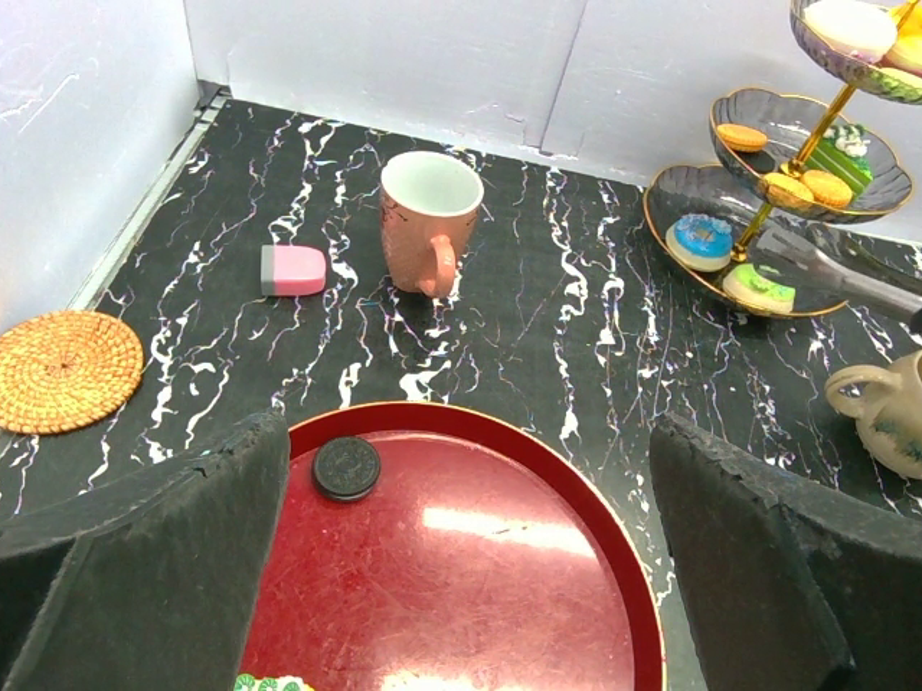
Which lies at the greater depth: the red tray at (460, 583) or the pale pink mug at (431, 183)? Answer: pale pink mug
